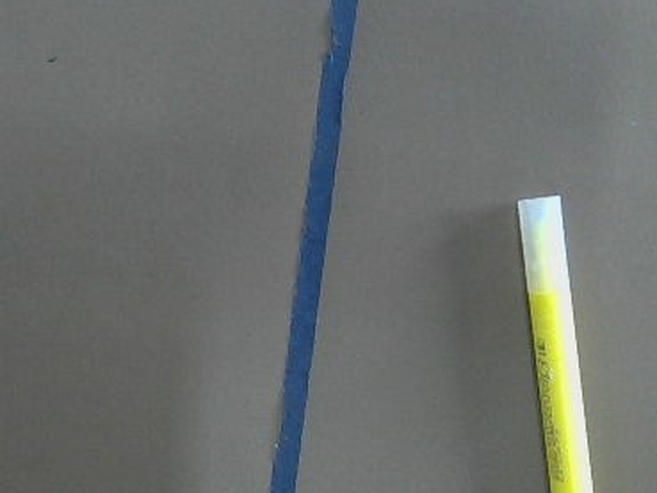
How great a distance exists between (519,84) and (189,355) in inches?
6.51

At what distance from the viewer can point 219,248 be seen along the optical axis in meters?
0.321

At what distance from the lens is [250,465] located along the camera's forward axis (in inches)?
12.77

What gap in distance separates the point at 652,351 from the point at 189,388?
0.597 feet

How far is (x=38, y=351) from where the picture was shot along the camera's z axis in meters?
0.320

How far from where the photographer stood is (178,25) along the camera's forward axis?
317mm

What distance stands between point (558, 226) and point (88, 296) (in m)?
0.184

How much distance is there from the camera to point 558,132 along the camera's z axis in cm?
32.3

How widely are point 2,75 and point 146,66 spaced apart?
56mm

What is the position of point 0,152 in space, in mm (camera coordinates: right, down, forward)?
(-128, -37, 317)

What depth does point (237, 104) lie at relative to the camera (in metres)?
0.319

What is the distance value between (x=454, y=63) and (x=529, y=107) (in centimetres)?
3.3

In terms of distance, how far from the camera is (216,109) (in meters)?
0.319

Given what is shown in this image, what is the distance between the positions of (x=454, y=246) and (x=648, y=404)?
0.099 metres

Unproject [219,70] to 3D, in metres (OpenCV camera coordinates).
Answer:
(-0.042, -0.068, 0.318)

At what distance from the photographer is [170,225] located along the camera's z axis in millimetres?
320

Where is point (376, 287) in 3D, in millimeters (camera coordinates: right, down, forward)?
(19, 16, 323)

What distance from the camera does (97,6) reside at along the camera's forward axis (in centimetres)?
31.6
